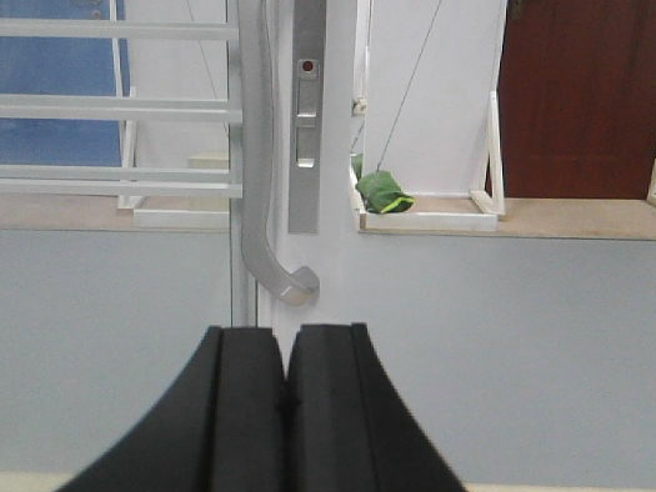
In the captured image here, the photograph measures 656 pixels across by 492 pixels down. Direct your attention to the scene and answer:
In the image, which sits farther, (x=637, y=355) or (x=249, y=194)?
(x=637, y=355)

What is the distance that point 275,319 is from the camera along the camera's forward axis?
57.5cm

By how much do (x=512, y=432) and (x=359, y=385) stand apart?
1557 millimetres

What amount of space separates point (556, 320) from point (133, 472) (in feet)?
6.792

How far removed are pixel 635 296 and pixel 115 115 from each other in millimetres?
2080

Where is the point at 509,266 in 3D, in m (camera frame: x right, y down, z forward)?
(0.678, 0.075, 2.389)

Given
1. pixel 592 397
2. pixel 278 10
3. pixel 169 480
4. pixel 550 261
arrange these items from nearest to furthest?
1. pixel 169 480
2. pixel 278 10
3. pixel 592 397
4. pixel 550 261

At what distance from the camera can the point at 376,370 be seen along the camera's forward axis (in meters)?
0.105

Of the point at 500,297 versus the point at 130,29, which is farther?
the point at 500,297

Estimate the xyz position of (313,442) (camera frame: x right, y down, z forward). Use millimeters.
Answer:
(-2, 26, 85)

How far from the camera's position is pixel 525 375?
5.696 feet

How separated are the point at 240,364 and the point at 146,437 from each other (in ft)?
0.075

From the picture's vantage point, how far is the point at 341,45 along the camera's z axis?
0.491 meters

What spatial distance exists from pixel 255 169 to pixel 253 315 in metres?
0.162

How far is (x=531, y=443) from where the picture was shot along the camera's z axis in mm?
1503

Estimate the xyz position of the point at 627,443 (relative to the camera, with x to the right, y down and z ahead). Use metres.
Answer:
(0.687, 0.454, 1.510)

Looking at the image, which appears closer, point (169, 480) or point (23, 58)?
point (169, 480)

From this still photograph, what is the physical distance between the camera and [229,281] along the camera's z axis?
60.3 centimetres

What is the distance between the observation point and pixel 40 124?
20.82 inches

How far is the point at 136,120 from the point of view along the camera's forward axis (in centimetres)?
51.9

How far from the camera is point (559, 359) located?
1.810 m

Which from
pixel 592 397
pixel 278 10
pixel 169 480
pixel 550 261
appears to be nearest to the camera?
pixel 169 480

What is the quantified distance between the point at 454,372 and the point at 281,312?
1.225 m
